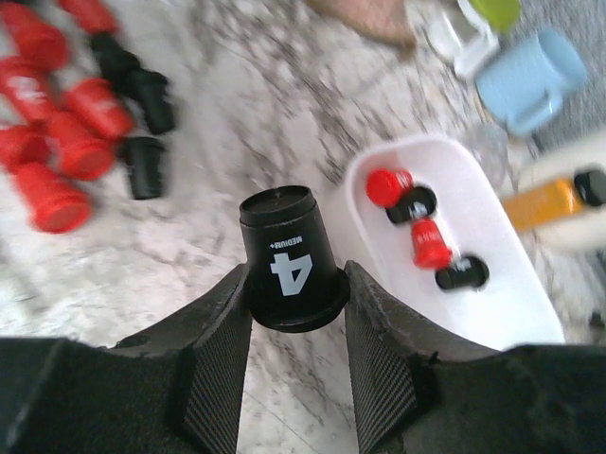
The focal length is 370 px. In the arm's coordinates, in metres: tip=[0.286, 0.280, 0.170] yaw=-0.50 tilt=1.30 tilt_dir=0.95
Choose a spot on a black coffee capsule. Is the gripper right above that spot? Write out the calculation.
Black coffee capsule: at (297, 290)
Where the gripper would land: (290, 273)
Gap right in the image ≈ -0.010 m
Gap up in the image ≈ -0.015 m
Image right, in the arm's axes = (cos(yaw), sin(yaw)) = (cos(-0.50), sin(-0.50)) = (0.878, -0.479)
Image up, in the arm's axes = (-sin(yaw), cos(yaw)) = (0.479, 0.878)
Move = gap right × image right + gap up × image up = -0.010 × (0.878, -0.479) + (-0.015) × (0.479, 0.878) = (-0.016, -0.008) m
Goal = tip + move = (0.286, 0.280) + (-0.016, -0.008) = (0.270, 0.272) m
Length of the move = √((-0.016)² + (-0.008)²) = 0.018 m
Lined up (within 0.02 m)? 0.018 < 0.02, so yes
